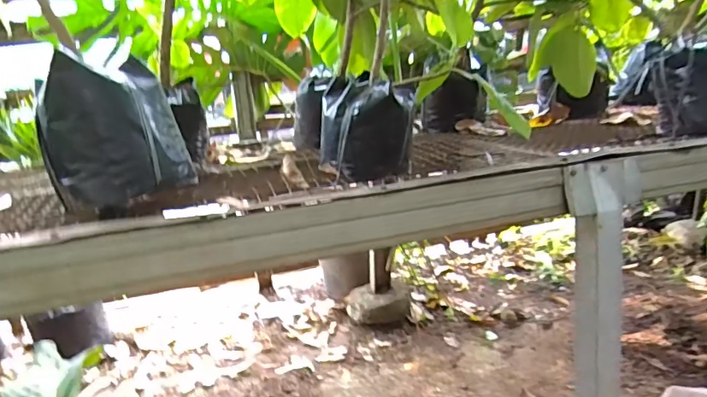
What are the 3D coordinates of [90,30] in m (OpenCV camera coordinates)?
(-0.735, -0.467, 1.304)

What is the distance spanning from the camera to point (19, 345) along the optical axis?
165.1cm

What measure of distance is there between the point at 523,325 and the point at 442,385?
408mm

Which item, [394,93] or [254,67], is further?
[254,67]

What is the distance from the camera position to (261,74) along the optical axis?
175.4 cm

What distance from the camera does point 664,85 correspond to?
101.9cm

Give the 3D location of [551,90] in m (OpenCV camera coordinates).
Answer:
(0.533, -0.291, 1.360)

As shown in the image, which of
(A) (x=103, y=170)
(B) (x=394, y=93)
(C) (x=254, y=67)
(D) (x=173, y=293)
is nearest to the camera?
(A) (x=103, y=170)

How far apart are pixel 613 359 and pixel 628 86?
1.057 meters

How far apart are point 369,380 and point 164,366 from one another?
66.9cm

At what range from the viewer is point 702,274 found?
189.4cm

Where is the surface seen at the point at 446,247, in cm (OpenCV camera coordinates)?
(43.1, 23.3, 228.0)

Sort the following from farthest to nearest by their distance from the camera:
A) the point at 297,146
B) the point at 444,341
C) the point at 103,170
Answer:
the point at 444,341 > the point at 297,146 > the point at 103,170

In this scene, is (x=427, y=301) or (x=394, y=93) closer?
(x=394, y=93)

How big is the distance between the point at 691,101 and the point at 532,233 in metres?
1.535

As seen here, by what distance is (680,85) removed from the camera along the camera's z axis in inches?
38.97

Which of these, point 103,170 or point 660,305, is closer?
point 103,170

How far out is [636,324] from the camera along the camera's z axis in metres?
1.594

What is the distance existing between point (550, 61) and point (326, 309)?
1.119 metres

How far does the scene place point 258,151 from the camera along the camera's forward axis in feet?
4.157

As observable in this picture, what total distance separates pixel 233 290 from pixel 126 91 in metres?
1.521

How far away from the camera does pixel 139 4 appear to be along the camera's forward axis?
1.326 m

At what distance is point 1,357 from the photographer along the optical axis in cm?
153.5
